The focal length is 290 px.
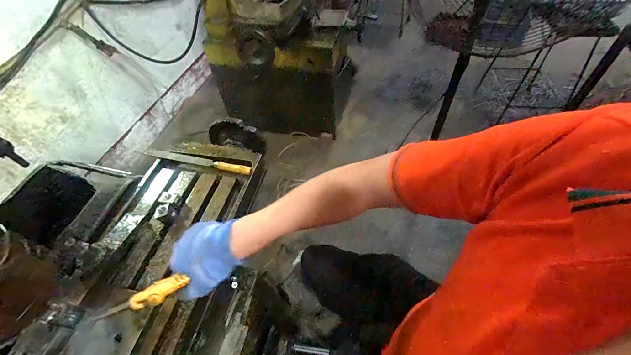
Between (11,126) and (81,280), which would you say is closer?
(81,280)

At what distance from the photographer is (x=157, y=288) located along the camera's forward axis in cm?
40.7

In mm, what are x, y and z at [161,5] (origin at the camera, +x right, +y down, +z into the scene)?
(-954, -1067, 1809)

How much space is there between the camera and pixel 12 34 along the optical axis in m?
1.228

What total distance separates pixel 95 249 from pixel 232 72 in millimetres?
1296

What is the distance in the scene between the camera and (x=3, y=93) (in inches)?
47.71

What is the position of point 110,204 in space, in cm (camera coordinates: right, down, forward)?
(-41.0, 5.4, 58.3)

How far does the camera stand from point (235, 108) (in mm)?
1760

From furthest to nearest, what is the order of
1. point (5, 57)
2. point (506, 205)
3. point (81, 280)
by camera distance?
point (5, 57)
point (81, 280)
point (506, 205)

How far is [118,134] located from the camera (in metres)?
1.762

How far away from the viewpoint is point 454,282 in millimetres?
302

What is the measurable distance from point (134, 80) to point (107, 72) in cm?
17.0

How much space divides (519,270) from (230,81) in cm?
166.3

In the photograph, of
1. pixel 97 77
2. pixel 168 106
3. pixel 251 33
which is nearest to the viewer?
pixel 251 33

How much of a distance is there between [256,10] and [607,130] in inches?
47.01

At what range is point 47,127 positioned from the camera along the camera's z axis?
4.498ft

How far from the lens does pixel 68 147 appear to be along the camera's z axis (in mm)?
1469

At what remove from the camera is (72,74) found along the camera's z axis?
1449 mm

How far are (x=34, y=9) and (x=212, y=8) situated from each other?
0.746 metres

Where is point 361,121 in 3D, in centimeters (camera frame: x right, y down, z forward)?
(27.1, -33.0, 170.5)

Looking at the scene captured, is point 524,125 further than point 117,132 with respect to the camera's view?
No

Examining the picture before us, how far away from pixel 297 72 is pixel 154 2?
120.0 centimetres

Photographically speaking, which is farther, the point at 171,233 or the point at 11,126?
the point at 11,126
